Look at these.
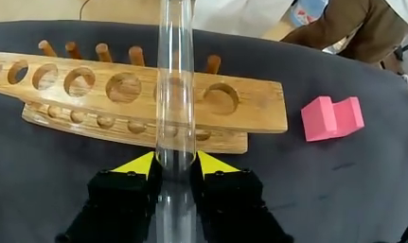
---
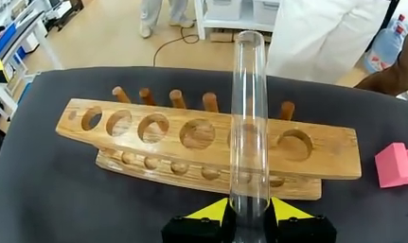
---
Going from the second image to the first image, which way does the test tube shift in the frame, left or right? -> left
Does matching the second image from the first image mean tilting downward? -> no
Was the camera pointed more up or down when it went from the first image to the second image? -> up
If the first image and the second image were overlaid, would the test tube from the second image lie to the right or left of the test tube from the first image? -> right
